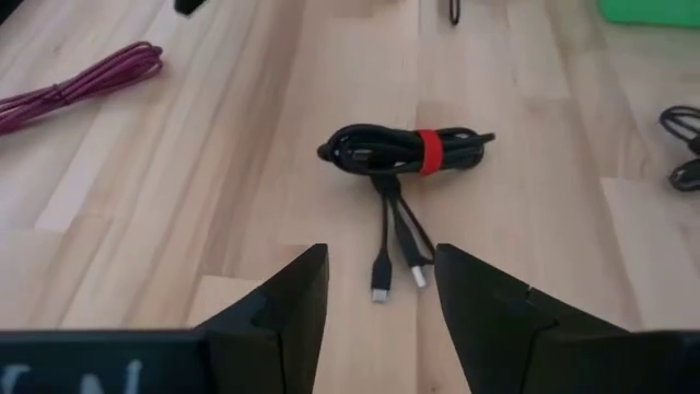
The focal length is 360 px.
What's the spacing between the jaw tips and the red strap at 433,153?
Distance is 5.5in.
